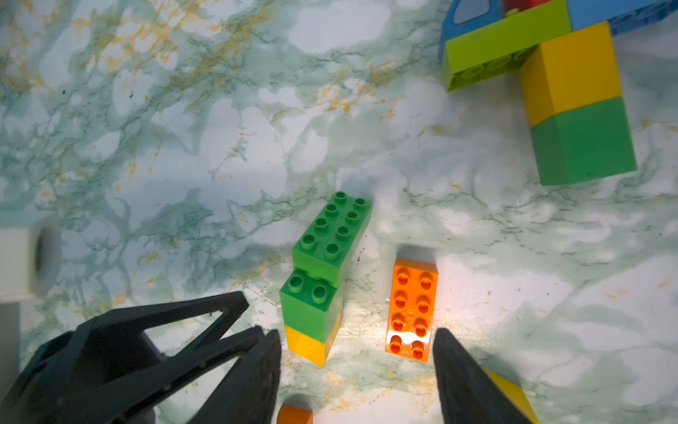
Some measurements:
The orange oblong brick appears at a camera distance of 172 mm.
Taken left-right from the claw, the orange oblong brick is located 43 mm to the right.
